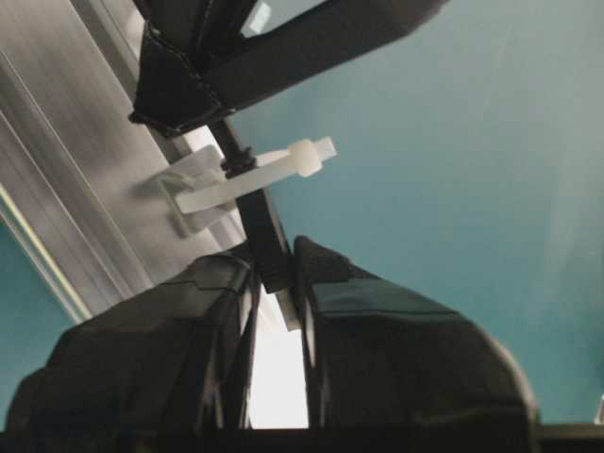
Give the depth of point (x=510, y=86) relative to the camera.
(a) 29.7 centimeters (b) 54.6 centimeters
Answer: (a) 29.7 centimeters
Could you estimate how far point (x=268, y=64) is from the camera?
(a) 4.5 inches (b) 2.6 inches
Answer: (a) 4.5 inches
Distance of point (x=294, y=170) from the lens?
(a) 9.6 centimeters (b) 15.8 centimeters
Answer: (b) 15.8 centimeters
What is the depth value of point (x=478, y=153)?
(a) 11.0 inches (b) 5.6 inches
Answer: (a) 11.0 inches
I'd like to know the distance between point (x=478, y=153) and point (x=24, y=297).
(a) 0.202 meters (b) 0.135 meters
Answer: (a) 0.202 meters
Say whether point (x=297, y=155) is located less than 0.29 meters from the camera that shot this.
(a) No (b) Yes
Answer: (b) Yes
